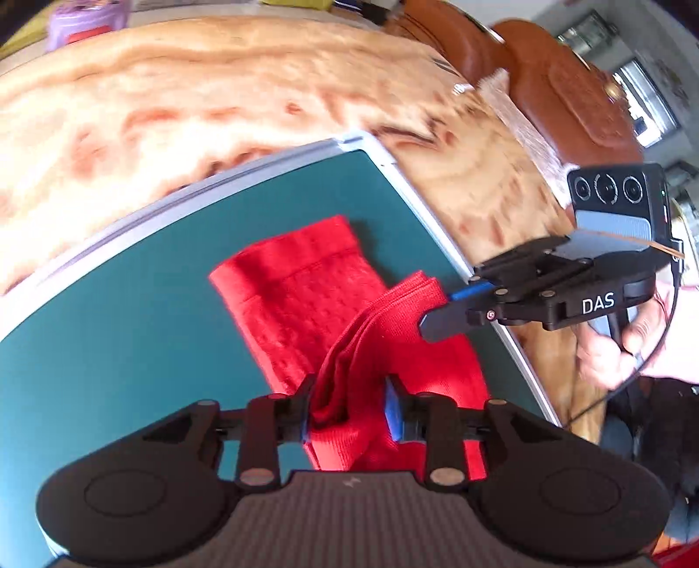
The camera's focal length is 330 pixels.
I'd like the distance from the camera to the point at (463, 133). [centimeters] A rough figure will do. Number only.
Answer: 47
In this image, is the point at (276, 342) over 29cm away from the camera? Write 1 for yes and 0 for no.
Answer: 0
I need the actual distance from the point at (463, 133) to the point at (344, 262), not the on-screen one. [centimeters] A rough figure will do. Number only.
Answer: 41
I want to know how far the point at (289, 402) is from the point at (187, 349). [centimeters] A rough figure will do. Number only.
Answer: 9
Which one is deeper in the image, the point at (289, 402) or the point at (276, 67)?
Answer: point at (276, 67)
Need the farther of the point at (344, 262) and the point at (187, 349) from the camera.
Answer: point at (344, 262)
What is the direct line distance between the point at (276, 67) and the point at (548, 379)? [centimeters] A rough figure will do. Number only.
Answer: 51
